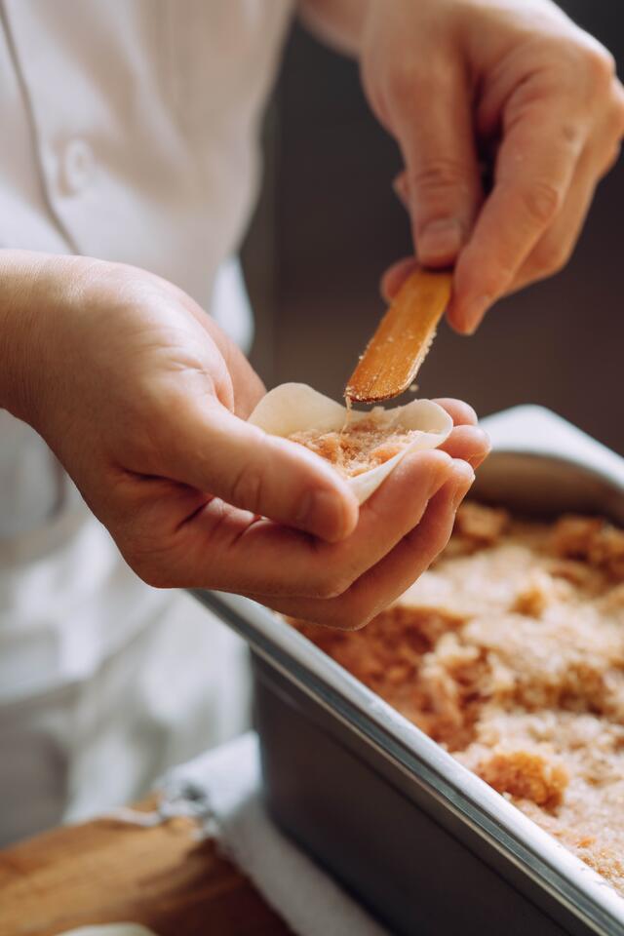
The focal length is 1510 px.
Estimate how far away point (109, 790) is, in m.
0.741
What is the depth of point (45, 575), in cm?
66.7
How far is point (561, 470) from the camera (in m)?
0.655
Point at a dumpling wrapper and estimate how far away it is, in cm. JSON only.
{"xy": [332, 418], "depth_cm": 51.4}
